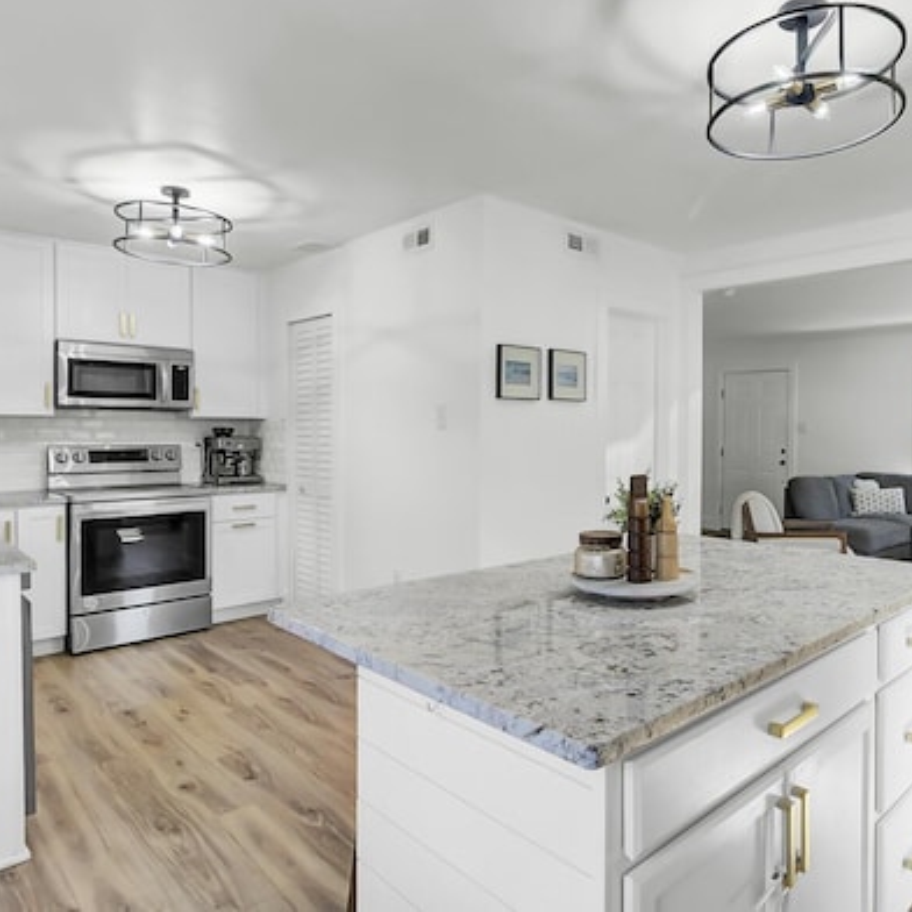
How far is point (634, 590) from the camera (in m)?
1.631
